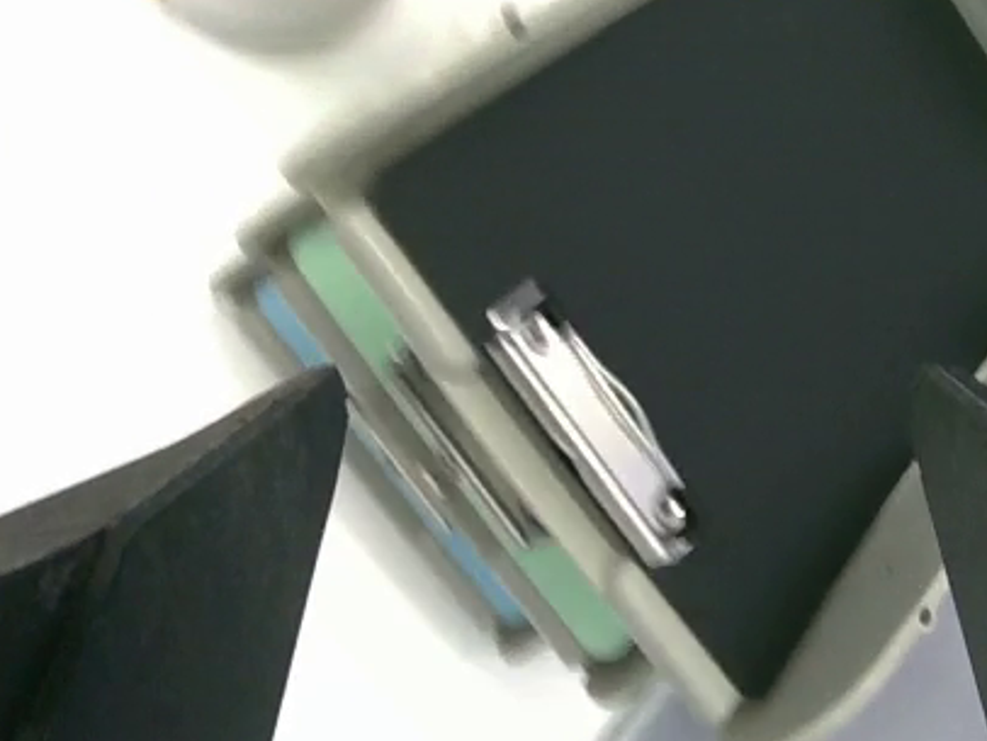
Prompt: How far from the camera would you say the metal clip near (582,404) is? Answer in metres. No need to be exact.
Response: It's about 0.31 m away.

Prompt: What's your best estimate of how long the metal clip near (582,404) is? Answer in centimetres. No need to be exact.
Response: I make the metal clip near (582,404) about 10 cm.

